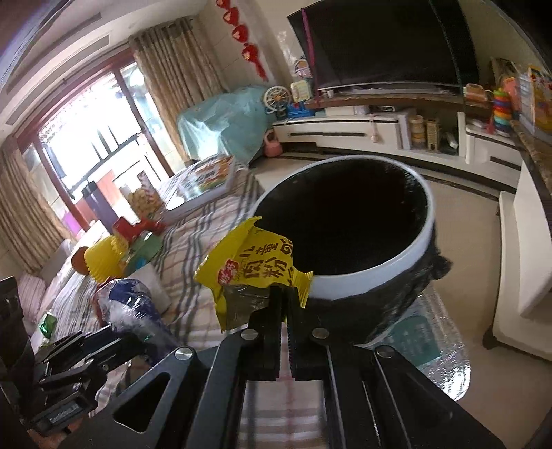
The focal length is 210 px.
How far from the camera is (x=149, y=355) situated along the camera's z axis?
0.381ft

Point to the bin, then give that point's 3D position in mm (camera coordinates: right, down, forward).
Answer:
[407, 256], at (93, 14, 136)

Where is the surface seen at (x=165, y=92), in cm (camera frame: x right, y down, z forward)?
(-134.4, -169.4, 177.9)

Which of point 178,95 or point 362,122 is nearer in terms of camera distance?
point 362,122

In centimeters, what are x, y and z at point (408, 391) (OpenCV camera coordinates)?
(4.2, 5.0, 4.6)

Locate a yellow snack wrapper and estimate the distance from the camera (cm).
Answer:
(257, 268), 11.3 cm

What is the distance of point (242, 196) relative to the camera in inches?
13.96

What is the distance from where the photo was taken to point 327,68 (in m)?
1.14

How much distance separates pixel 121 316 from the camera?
121 mm

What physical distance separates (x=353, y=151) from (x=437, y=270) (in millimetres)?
1371

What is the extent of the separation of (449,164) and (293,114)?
1.27 m

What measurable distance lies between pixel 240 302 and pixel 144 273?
20.5 cm

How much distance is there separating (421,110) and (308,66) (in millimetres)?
984

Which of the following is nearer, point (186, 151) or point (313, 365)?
point (313, 365)

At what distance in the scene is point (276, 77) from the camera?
1.62 metres

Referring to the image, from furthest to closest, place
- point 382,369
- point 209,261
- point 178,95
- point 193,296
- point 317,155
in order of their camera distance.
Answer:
point 178,95
point 317,155
point 193,296
point 209,261
point 382,369

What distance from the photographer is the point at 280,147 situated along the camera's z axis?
6.077 ft

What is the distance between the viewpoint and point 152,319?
12.6 centimetres

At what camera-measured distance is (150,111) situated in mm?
1947
